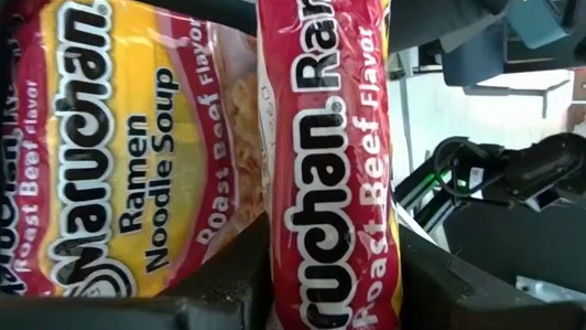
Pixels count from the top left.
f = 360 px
which farther the spot at pixel [198, 22] vs the red-pink noodle packet at [331, 158] = spot at pixel [198, 22]
which farther the spot at pixel [431, 91] vs the spot at pixel [112, 145] = spot at pixel [431, 91]
which farther the spot at pixel [175, 114] vs the spot at pixel [329, 19] = spot at pixel [175, 114]
